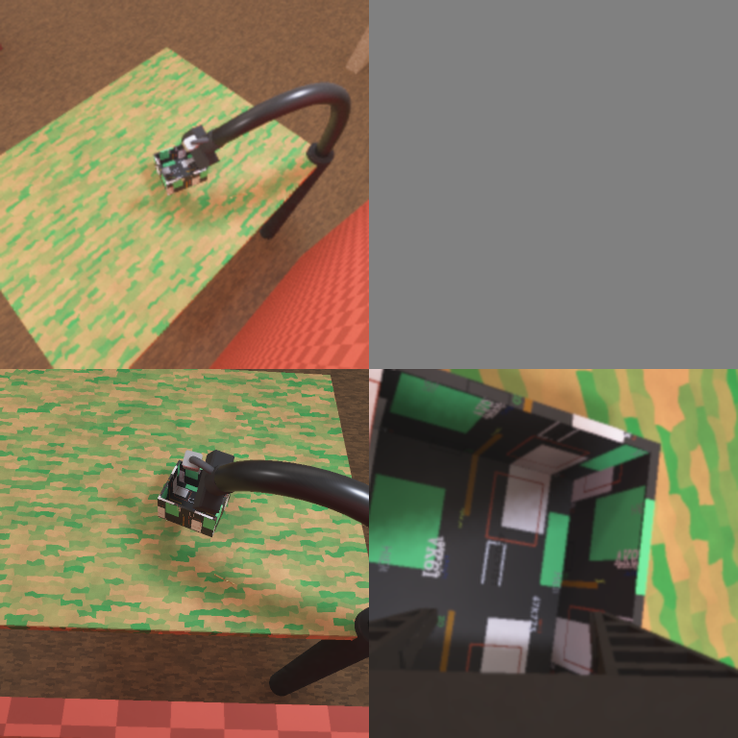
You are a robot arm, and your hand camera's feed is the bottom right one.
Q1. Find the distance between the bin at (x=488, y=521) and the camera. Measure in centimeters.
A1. 23.7

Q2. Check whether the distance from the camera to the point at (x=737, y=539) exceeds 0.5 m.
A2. no

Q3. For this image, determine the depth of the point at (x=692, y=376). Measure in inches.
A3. 12.1

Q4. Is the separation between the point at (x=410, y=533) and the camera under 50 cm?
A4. yes

